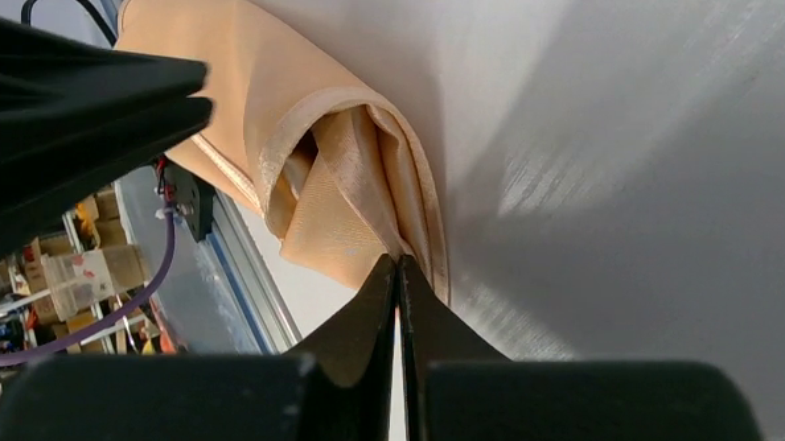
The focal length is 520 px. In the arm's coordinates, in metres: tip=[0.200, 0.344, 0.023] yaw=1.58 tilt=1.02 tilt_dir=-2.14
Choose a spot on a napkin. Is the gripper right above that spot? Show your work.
Napkin: pixel (324, 137)
Where the gripper would land: (424, 254)
Error right in the image ~ -0.013 m
Error up in the image ~ 0.037 m
Image right, in the arm's axes = (cos(yaw), sin(yaw)) = (cos(1.58), sin(1.58)) = (-0.009, 1.000)
Image up, in the arm's axes = (-sin(yaw), cos(yaw)) = (-1.000, -0.009)
Move = error right * image right + error up * image up = -0.013 * (-0.009, 1.000) + 0.037 * (-1.000, -0.009) = (-0.037, -0.013) m
New position = tip + move = (0.200, 0.344) + (-0.037, -0.013) = (0.163, 0.331) m
Distance to move = sqrt((-0.037)**2 + (-0.013)**2) = 0.039 m
Lined up (within 0.02 m)? 0.039 >= 0.02, so no
